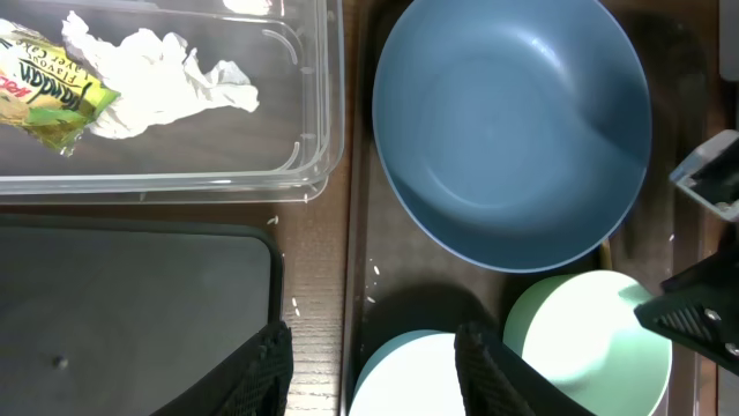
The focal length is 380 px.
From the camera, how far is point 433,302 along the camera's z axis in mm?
282

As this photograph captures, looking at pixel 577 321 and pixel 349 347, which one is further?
pixel 577 321

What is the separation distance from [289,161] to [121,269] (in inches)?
5.06

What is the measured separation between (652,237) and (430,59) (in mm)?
245

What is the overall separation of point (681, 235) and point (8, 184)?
0.45 metres

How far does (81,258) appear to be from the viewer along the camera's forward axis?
0.23 m

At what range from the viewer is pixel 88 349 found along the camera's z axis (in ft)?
0.77

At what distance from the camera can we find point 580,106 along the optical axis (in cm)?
29.2

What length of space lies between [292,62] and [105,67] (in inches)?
4.38

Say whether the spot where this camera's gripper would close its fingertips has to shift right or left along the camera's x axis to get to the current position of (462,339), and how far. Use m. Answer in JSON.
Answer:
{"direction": "right", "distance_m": 0.023}

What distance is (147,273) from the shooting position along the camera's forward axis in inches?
9.56

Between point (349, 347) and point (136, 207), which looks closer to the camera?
point (136, 207)

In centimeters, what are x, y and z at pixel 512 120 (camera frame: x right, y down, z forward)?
(11.0, -6.9, 29.5)

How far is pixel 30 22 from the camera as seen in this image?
23.1cm

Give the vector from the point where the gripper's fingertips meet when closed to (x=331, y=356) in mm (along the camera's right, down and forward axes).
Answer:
(-28, 72, 174)

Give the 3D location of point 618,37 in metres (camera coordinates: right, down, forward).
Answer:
(0.173, -0.120, 0.261)

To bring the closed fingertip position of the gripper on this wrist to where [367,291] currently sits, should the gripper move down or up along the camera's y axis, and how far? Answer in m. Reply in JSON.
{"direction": "down", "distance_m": 0.026}

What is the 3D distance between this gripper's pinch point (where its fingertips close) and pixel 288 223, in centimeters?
18.0

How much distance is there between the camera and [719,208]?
192 millimetres

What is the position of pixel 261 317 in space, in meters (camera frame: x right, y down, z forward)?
(-0.076, 0.074, 0.257)

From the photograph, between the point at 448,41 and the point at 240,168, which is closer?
the point at 240,168

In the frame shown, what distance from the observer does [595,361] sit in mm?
301

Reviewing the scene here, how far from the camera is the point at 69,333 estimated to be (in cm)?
23.4

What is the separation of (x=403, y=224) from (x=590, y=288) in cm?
14.5

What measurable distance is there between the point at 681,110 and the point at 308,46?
326mm
